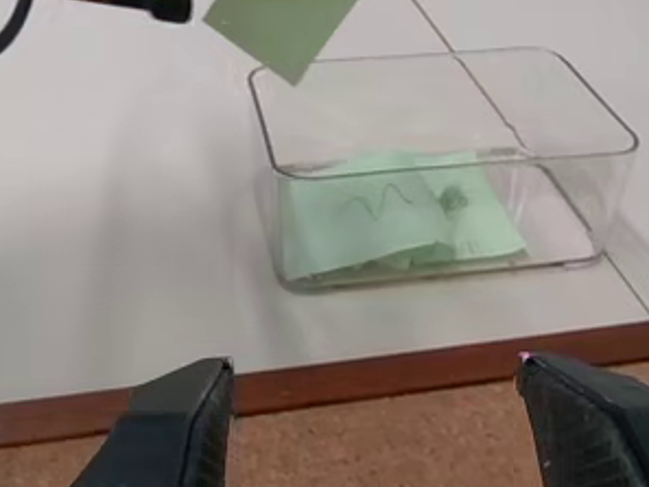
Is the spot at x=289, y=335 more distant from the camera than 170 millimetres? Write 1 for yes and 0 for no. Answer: 1
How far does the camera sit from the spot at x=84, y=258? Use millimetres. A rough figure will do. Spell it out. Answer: three hundred seventy millimetres
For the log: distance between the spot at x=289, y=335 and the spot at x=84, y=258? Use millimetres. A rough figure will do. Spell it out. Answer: one hundred three millimetres
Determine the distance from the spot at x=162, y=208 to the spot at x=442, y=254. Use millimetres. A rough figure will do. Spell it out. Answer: one hundred thirty-two millimetres
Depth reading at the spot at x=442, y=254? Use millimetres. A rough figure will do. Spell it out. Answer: three hundred sixty-three millimetres
